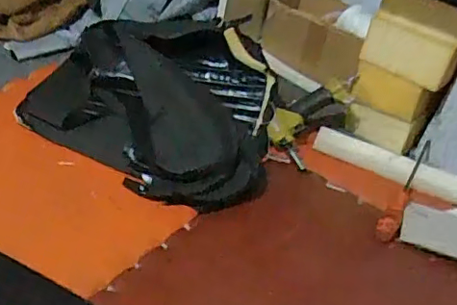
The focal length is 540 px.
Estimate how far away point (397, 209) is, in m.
0.93
